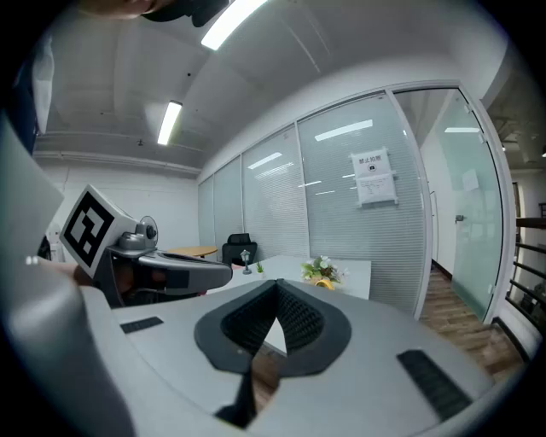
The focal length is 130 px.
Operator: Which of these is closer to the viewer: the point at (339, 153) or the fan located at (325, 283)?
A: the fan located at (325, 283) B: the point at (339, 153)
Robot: A
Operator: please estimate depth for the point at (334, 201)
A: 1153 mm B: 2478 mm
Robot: A
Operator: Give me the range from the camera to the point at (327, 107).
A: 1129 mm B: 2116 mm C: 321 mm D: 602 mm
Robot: A
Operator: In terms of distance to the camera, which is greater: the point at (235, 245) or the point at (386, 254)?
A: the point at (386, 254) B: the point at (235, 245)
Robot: B
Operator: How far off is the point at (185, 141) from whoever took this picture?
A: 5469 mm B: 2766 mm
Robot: B
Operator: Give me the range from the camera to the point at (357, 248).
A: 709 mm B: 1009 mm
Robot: B
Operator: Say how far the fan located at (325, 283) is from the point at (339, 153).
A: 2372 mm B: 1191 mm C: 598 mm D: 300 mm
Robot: B
